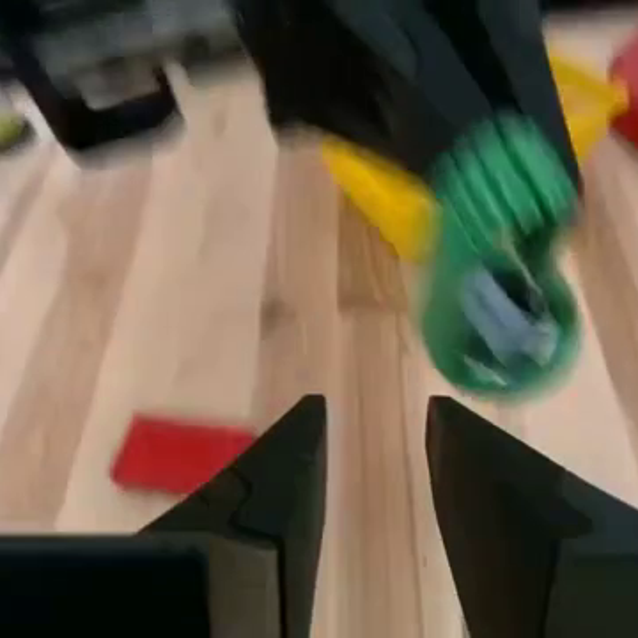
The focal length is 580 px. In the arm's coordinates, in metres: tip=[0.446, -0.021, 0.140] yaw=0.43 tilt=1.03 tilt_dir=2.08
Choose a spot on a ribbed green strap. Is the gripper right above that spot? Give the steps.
Ribbed green strap: at (505, 194)
Where the gripper would land: (396, 605)
Gap right in the picture ≈ 0.025 m
Gap up in the picture ≈ 0.025 m
Picture right, in the arm's axes = (cos(yaw), sin(yaw)) = (cos(0.43), sin(0.43)) = (0.909, 0.417)
Picture up, in the arm's axes = (-sin(yaw), cos(yaw)) = (-0.417, 0.909)
Move = gap right × picture right + gap up × picture up = 0.025 × (0.909, 0.417) + 0.025 × (-0.417, 0.909) = (0.012, 0.033) m
Target = tip + move = (0.446, -0.021) + (0.012, 0.033) = (0.458, 0.012) m
Distance to move = √(0.012² + 0.033²) = 0.035 m
Lined up (within 0.02 m)? 0.035 ≥ 0.02, so no
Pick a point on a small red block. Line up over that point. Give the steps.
Small red block: at (174, 452)
Where the gripper would land: (396, 605)
Gap right in the picture ≈ -0.097 m
Gap up in the picture ≈ 0.063 m
Picture right, in the arm's axes = (cos(yaw), sin(yaw)) = (cos(0.43), sin(0.43)) = (0.909, 0.417)
Picture up, in the arm's axes = (-sin(yaw), cos(yaw)) = (-0.417, 0.909)
Move = gap right × picture right + gap up × picture up = -0.097 × (0.909, 0.417) + 0.063 × (-0.417, 0.909) = (-0.114, 0.017) m
Target = tip + move = (0.446, -0.021) + (-0.114, 0.017) = (0.332, -0.004) m
Distance to move = √((-0.114)² + 0.017²) = 0.115 m
Lined up before moving (within 0.02 m)? 0.115 ≥ 0.02, so no
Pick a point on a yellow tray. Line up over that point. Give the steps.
Yellow tray: at (387, 194)
Where the gripper would land: (396, 605)
Gap right in the picture ≈ 0.010 m
Gap up in the picture ≈ 0.180 m
Picture right, in the arm's axes = (cos(yaw), sin(yaw)) = (cos(0.43), sin(0.43)) = (0.909, 0.417)
Picture up, in the arm's axes = (-sin(yaw), cos(yaw)) = (-0.417, 0.909)
Move = gap right × picture right + gap up × picture up = 0.010 × (0.909, 0.417) + 0.180 × (-0.417, 0.909) = (-0.066, 0.168) m
Target = tip + move = (0.446, -0.021) + (-0.066, 0.168) = (0.380, 0.147) m
Distance to move = √((-0.066)² + 0.168²) = 0.180 m
Lined up before moving (within 0.02 m)? 0.180 ≥ 0.02, so no
